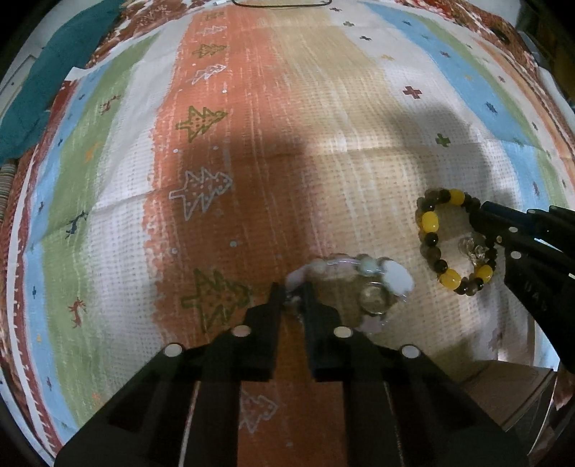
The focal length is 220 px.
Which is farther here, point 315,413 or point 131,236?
point 131,236

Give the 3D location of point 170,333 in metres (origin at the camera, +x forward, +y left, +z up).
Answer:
(0.107, 0.070, -0.056)

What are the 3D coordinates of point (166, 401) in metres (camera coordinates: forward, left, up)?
(0.042, 0.036, -0.047)

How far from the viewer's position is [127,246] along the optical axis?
120 mm

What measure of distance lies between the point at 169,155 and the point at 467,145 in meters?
0.246

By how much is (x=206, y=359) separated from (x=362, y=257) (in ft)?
0.310

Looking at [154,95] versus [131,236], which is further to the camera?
[154,95]

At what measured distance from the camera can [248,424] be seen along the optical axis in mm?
91

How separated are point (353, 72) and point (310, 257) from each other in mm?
174

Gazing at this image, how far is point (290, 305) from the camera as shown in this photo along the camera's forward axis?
0.112 meters

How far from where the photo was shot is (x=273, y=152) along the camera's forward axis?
13.6cm

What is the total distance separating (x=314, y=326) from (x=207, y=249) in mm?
74

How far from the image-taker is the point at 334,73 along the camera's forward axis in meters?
0.156

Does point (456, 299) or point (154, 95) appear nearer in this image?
point (456, 299)

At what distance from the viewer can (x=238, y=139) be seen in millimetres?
139

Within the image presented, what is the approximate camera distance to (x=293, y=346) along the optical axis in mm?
107

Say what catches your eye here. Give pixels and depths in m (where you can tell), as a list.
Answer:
- striped patterned cloth (323,151): 0.136 m
- small clear charm (472,249)

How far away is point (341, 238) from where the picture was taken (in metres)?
0.123
